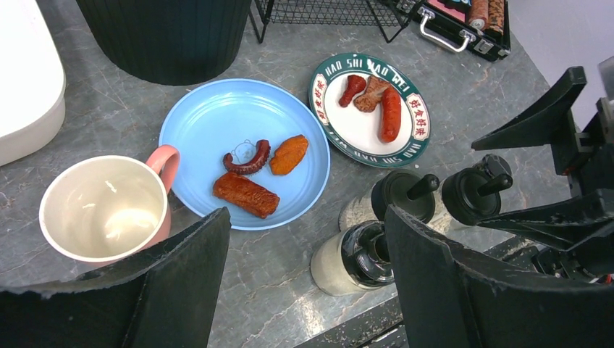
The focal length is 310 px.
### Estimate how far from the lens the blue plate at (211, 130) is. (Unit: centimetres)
38.4cm

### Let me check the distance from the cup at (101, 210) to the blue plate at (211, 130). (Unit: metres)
0.150m

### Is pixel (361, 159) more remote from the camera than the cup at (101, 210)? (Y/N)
Y

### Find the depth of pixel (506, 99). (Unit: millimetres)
621mm

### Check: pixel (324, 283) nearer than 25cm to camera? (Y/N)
N

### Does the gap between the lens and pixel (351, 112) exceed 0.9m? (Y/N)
N

